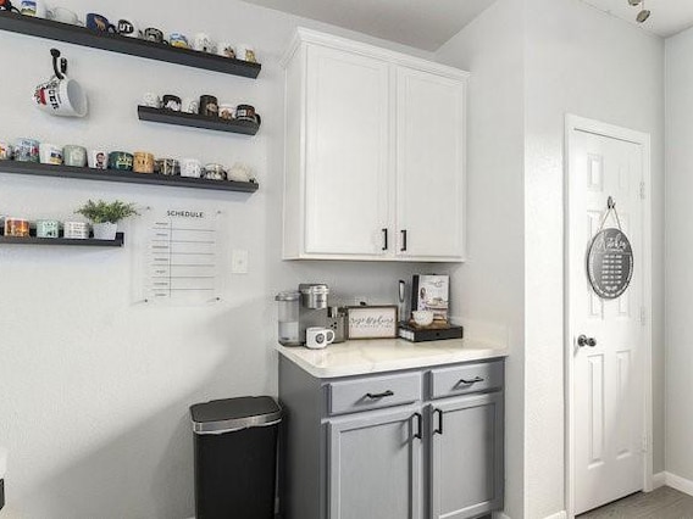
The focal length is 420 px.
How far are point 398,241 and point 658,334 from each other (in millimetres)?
1827

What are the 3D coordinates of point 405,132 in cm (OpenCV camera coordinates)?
(32, -70, 227)

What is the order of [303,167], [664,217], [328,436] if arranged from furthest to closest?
[664,217] > [303,167] > [328,436]

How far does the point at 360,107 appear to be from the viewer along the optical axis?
215cm

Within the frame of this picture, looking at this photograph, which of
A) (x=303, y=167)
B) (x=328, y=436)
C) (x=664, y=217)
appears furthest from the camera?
(x=664, y=217)

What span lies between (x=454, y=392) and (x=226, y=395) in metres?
1.17

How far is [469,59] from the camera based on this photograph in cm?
246

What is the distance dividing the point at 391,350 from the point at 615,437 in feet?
4.82

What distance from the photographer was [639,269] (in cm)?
255

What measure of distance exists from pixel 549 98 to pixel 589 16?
0.63 m

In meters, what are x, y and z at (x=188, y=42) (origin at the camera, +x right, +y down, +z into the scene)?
(-0.81, -1.11, 2.11)

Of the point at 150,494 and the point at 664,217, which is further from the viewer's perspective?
the point at 664,217

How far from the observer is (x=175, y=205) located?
2.09 metres

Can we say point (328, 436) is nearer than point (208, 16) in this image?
Yes

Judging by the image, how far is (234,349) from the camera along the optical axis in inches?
87.0

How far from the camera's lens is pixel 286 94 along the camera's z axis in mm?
2294

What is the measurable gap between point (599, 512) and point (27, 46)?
372 centimetres

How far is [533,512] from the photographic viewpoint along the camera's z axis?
2091 mm

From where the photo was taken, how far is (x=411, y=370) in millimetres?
1931

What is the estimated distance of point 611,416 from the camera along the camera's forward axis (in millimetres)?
2391

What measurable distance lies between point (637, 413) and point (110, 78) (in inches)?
136

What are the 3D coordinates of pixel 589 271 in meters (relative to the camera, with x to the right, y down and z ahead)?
(1.34, 0.06, 2.30)
